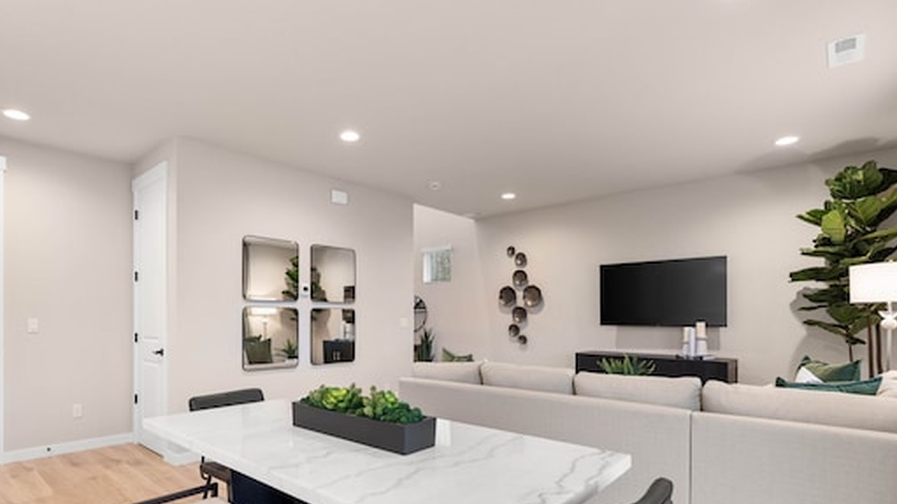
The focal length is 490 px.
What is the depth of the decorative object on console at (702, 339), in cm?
487.5
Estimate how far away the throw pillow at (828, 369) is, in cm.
300.6
